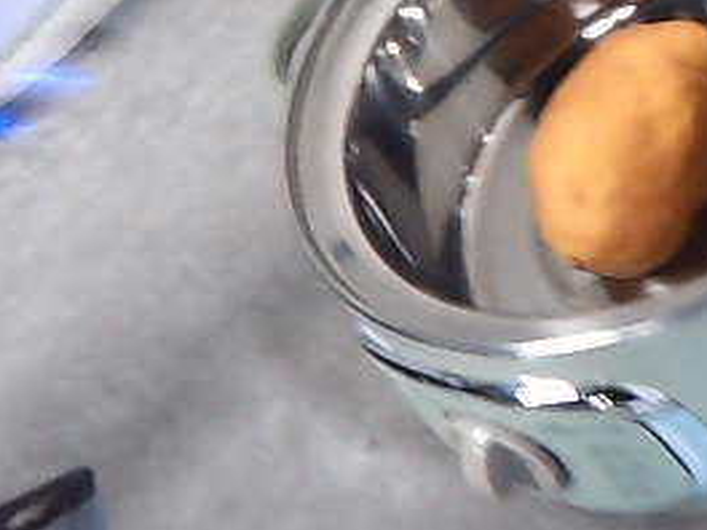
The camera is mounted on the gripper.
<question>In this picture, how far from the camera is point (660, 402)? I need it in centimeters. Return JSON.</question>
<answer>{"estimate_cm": 32.2}</answer>
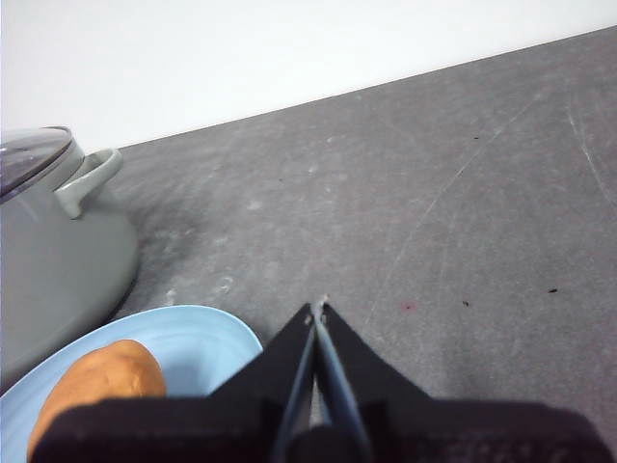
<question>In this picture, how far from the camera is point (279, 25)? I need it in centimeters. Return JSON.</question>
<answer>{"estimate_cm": 68.3}</answer>
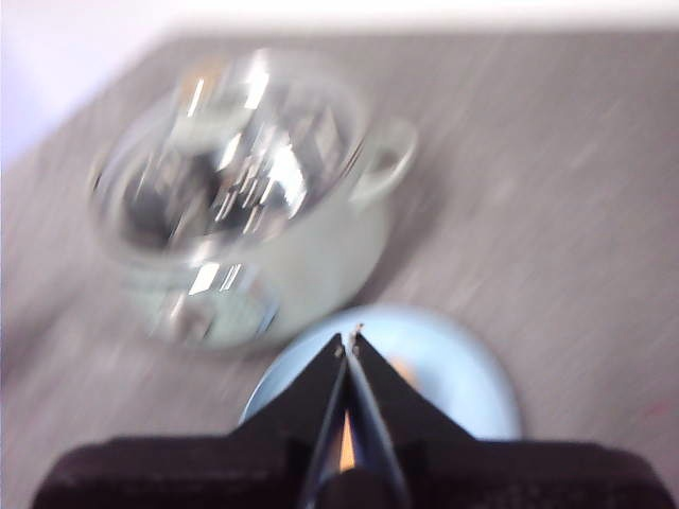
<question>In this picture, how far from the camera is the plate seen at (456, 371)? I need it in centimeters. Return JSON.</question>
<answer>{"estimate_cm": 37.2}</answer>
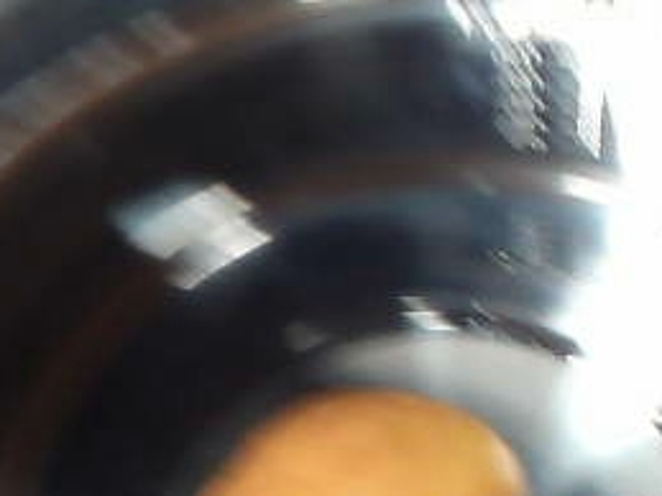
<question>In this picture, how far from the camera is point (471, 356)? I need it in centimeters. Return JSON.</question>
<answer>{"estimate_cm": 27.2}</answer>
